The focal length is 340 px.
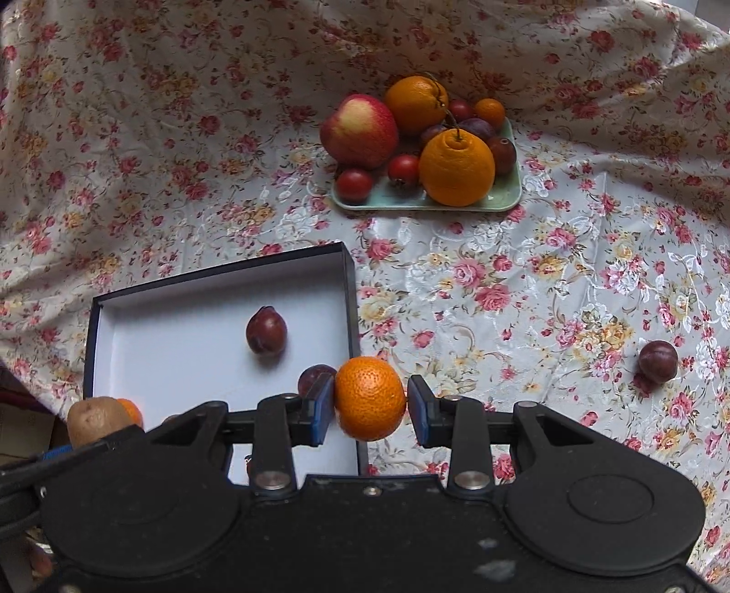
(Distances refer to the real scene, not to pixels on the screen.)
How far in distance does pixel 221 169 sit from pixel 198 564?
41.6 centimetres

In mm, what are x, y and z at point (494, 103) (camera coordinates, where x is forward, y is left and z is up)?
(297, -125, 205)

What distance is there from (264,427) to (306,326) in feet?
0.69

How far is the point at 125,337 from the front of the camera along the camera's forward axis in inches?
12.63

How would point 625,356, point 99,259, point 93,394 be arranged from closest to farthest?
point 625,356
point 93,394
point 99,259

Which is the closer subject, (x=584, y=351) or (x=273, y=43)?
(x=584, y=351)

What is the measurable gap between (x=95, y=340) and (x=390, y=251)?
35.2 cm

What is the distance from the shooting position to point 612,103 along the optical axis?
23.6cm

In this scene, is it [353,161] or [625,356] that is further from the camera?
[353,161]

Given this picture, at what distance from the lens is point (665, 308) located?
227 millimetres

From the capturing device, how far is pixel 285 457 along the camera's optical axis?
0.06 metres

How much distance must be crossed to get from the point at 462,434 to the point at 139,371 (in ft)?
1.19

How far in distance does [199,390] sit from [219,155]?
26.9cm

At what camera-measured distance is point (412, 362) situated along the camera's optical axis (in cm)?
26.0

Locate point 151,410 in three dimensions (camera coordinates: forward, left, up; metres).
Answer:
(0.284, 0.231, -0.115)

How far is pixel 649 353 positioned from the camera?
20.3 cm

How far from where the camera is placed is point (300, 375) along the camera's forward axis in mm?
247

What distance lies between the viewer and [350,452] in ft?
0.79

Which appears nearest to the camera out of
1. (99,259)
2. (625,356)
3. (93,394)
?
(625,356)

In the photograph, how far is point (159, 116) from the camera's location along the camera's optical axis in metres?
0.30

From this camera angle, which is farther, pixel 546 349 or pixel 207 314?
pixel 207 314

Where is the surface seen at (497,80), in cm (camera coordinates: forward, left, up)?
(29.0, -13.0, 23.3)

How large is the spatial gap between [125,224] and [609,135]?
1.944 feet
